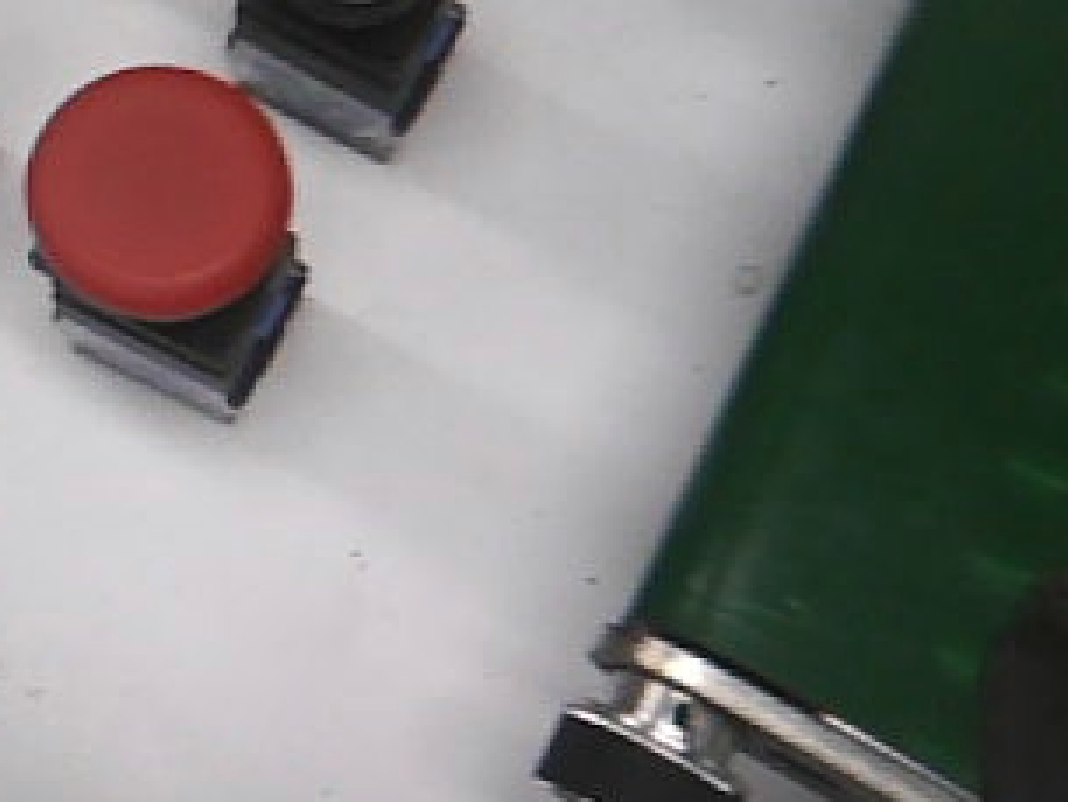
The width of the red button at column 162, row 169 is 1.5 inches.
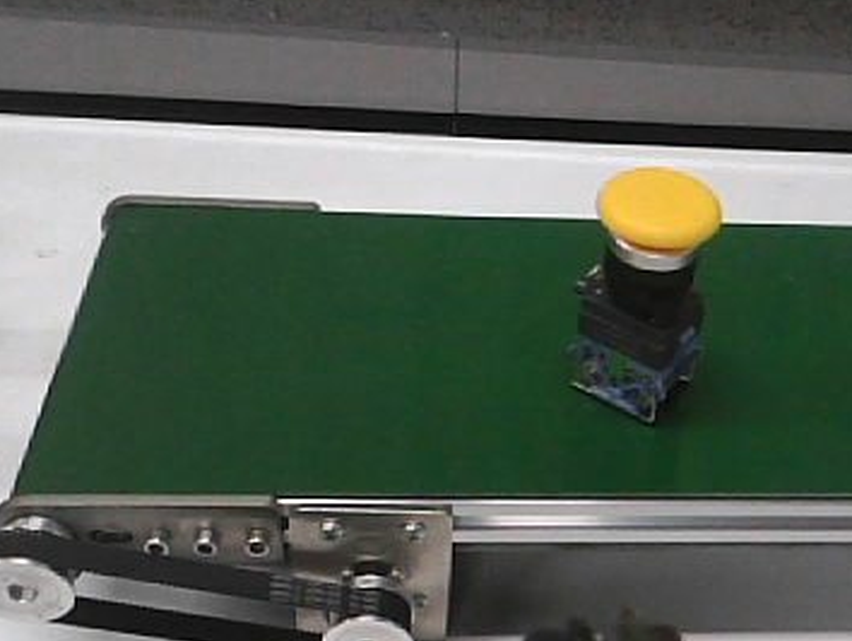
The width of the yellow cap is 1.4 inches.
